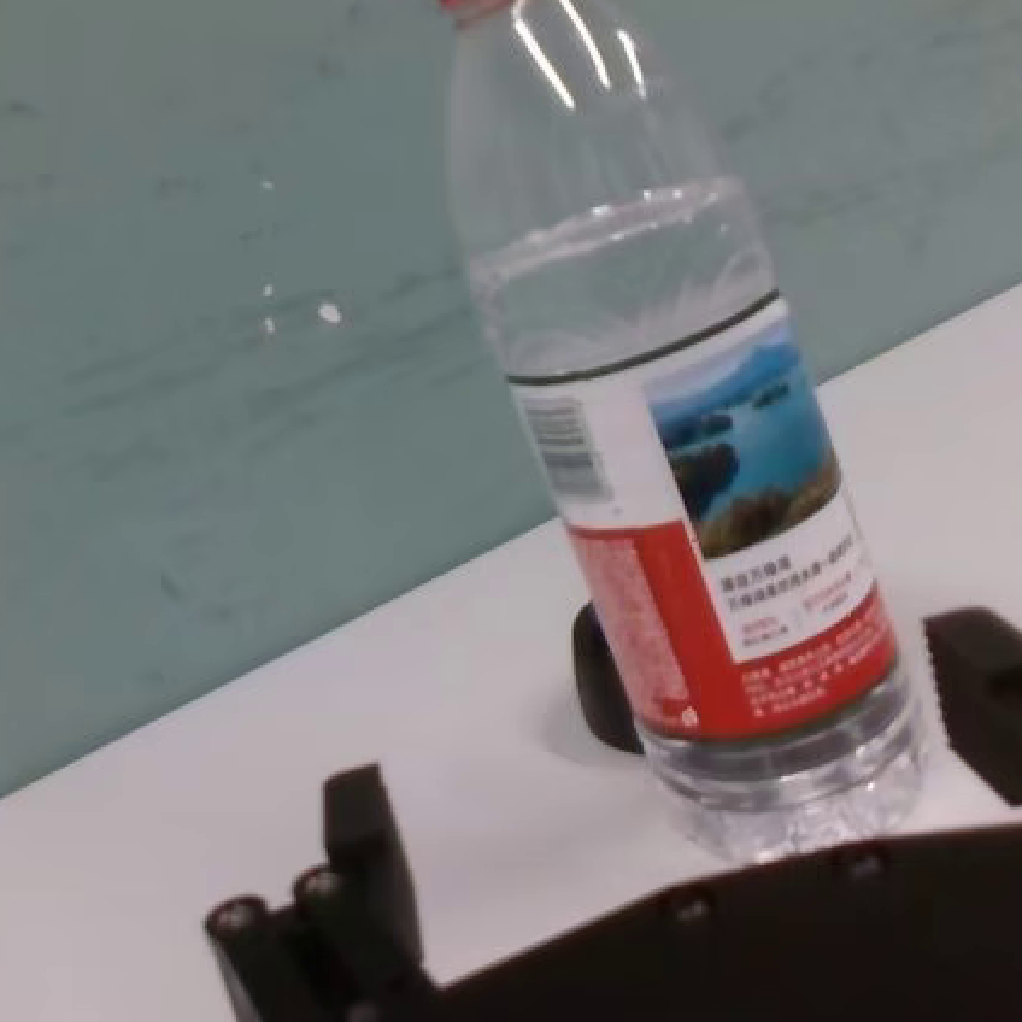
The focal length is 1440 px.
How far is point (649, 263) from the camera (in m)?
0.298
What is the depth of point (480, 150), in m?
0.314
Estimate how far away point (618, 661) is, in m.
0.343
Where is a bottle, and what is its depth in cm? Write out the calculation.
Position in the image: (618, 263)
Edges: (520, 415), (787, 317)
Span in the image = sqrt((787 - 520)^2 + (415 - 317)^2) = 284 px
Physical span: about 6.0 cm
Distance from the camera = focal length * physical span / span in the image = 1440 * 6.0 / 284 = 30.4 cm
